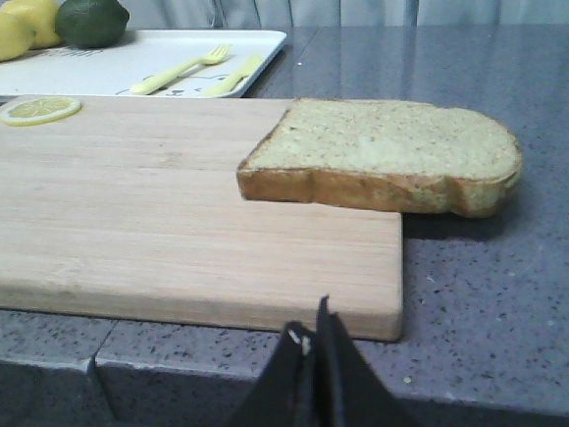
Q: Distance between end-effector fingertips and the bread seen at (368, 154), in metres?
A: 0.160 metres
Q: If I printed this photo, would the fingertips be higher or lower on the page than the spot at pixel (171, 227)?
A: lower
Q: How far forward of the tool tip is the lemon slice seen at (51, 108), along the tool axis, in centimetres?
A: 29.0 centimetres
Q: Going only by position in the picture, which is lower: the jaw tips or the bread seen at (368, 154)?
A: the jaw tips
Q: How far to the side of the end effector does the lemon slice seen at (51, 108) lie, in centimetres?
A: left 20.3 centimetres
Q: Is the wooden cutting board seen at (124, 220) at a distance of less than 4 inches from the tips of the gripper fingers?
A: no
